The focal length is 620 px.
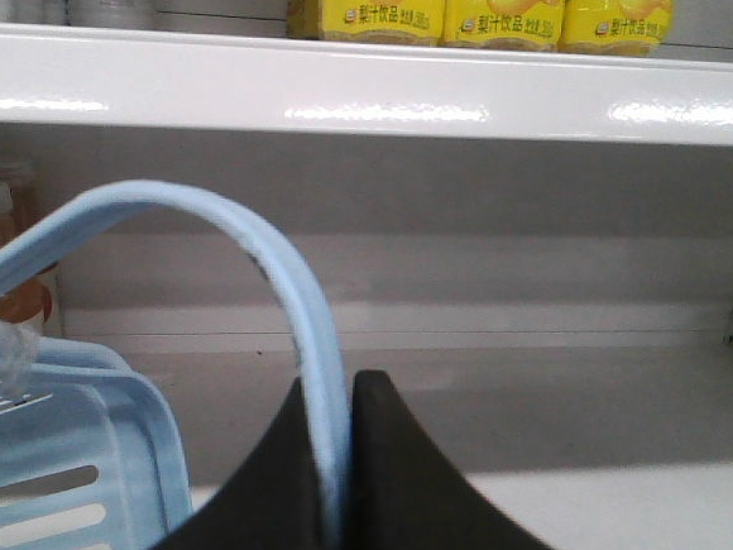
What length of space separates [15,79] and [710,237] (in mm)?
692

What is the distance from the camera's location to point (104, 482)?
0.961 feet

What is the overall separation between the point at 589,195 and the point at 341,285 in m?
0.27

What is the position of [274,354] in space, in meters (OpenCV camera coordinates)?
(-0.089, 0.077, 0.605)

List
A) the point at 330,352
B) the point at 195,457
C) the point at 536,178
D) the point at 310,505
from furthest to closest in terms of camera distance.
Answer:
the point at 536,178 → the point at 195,457 → the point at 330,352 → the point at 310,505

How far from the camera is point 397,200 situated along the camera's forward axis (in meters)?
0.62

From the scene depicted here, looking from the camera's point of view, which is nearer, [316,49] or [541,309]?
[316,49]

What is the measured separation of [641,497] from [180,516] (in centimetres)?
38.3

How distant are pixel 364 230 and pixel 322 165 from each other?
0.08 metres

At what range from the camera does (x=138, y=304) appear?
0.61 m

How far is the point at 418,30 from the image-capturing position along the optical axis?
1.004 feet

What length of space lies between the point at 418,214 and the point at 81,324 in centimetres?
35.2

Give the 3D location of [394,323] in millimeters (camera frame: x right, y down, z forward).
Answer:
(30, 52, 672)

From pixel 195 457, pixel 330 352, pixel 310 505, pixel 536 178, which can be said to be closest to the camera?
pixel 310 505

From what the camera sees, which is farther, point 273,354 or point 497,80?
point 273,354

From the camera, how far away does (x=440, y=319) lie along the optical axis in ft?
2.23

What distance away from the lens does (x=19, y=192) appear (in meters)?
0.46

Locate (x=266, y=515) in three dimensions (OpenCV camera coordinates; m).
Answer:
(-0.011, 0.027, 0.071)

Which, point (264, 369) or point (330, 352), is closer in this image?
point (330, 352)

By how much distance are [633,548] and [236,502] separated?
16.93 inches

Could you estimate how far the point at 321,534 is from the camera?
0.273 ft

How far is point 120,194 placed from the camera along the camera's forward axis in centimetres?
12.3

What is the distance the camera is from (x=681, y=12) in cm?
59.1
